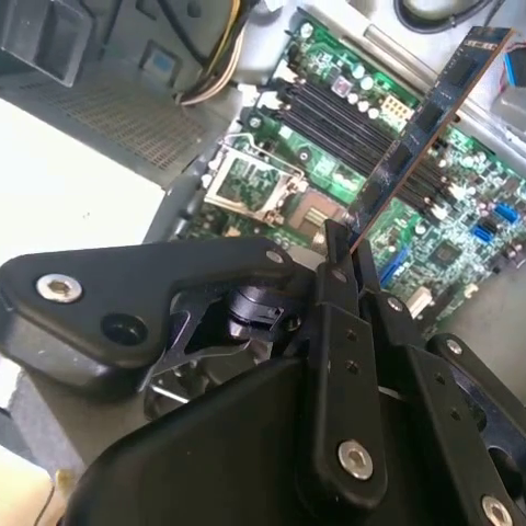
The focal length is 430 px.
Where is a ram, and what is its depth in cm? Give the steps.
Pixel: (424, 130)
Opposite edges: (349, 224), (495, 28)
Span in the image = √((495 - 349)² + (224 - 28)²) = 244 px
Physical span ≈ 7.7 cm
Depth = focal length · physical span / span in the image = 430 · 7.7 / 244 = 13.6 cm
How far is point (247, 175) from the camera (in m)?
0.34
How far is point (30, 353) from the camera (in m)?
0.07
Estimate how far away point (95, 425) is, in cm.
6.3
